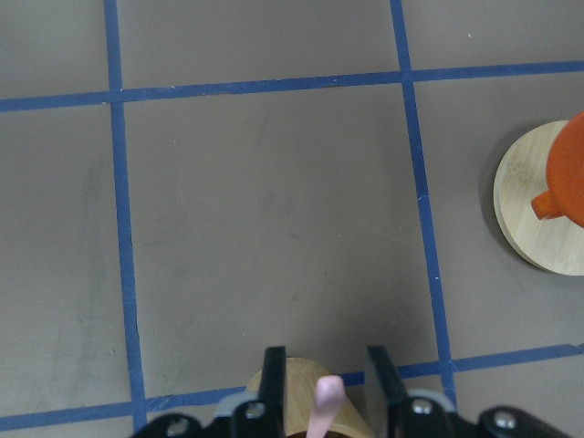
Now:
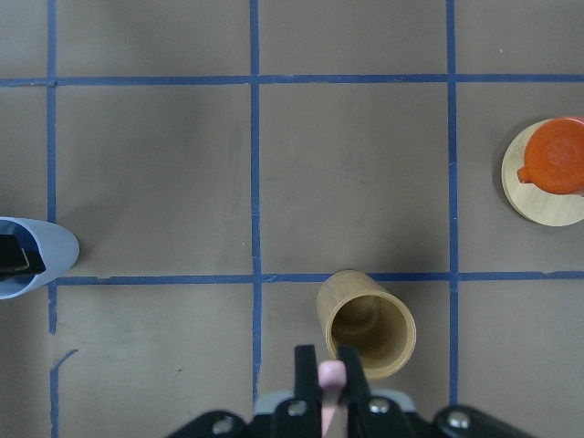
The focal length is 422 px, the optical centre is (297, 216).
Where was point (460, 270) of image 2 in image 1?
[454, 356]
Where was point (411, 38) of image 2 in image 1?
[343, 25]
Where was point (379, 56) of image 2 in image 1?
[300, 51]
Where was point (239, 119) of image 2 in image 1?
[95, 156]
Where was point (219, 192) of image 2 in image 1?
[68, 274]
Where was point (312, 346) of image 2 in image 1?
on the gripper
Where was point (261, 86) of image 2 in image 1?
[126, 105]
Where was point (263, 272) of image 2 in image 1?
[147, 395]
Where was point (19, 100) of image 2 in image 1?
out of view
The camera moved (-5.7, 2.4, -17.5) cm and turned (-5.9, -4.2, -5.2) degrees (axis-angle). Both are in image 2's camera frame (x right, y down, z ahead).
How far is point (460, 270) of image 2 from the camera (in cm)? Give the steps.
Same point in image 1: (454, 356)
Lens distortion: small
Without the rotation = (454, 356) rotated by (5.9, 4.2, 5.2) degrees = (473, 327)
Disparity in y = 327 - 270 = 57 px
Pixels from centre = 327 - 216 = 111 px
Depth = (focal length * move down - pixels from centre * move ahead) / disparity = (422 * 2.4 - 111 * (-17.5)) / 57 = (1012.8 - (-1942.5)) / 57 = 2955.3 / 57 = 51.8 cm
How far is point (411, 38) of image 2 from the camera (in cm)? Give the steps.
Same point in image 1: (343, 25)
Lens distortion: small
Without the rotation = (343, 25) rotated by (5.9, 4.2, 5.2) degrees = (398, -26)
Disparity in y = -26 - 38 = -64 px
Pixels from centre = -26 - 216 = -242 px
Depth = (focal length * move down - pixels from centre * move ahead) / disparity = (422 * 2.4 - (-242) * (-17.5)) / (-64) = (1012.8 - 4235) / (-64) = -3222.2 / (-64) = 50.3 cm
